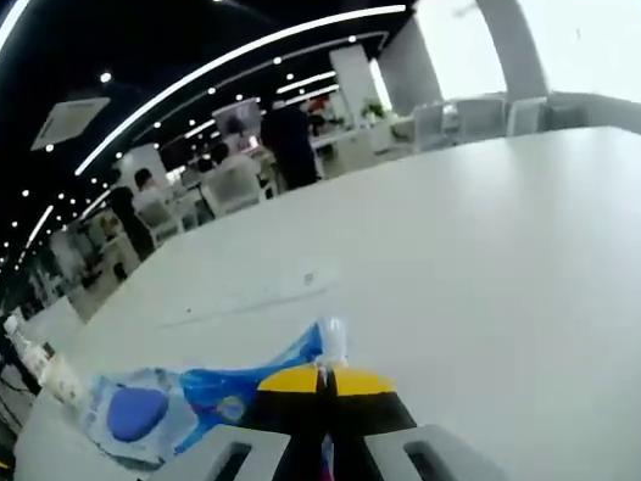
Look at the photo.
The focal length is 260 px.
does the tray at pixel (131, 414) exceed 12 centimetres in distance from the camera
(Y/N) Y.
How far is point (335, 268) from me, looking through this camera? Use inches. 13.1
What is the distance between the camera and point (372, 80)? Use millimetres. 4633
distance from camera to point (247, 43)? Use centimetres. 284.0
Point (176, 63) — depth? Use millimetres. 2655
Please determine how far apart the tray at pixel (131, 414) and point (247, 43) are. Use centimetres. 415.4
